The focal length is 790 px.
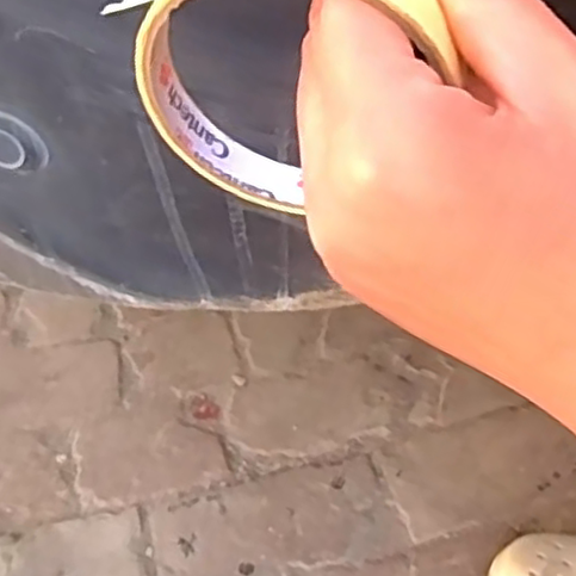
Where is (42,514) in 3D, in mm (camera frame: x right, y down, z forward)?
(-234, 215, 758)

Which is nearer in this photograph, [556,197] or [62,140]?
[556,197]

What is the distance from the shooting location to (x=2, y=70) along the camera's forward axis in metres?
0.28

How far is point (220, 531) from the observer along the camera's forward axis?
0.74 meters

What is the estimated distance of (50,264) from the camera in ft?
1.27

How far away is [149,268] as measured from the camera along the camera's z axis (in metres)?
0.38

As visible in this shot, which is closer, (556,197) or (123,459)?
(556,197)

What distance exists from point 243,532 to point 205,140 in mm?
572

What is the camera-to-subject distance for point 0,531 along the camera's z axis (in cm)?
74.7

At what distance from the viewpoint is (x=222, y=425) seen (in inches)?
33.23

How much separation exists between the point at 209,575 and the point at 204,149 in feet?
1.85

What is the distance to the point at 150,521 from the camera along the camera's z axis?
29.49 inches

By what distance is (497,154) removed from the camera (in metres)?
0.15

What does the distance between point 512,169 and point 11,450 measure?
0.76 m

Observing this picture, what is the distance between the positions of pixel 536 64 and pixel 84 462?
2.358ft

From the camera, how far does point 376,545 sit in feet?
2.40

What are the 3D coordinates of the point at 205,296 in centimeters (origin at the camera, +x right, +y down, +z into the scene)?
(-4.2, 0.4, 40.4)

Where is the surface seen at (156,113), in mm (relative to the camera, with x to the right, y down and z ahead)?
(-36, -47, 215)

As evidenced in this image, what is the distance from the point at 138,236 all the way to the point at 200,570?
453 millimetres

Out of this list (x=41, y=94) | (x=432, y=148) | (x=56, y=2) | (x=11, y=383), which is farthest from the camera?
(x=11, y=383)

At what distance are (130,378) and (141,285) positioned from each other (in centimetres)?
50.9

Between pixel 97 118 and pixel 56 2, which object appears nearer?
pixel 56 2

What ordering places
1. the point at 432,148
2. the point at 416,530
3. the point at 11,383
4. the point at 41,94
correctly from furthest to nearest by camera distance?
the point at 11,383
the point at 416,530
the point at 41,94
the point at 432,148
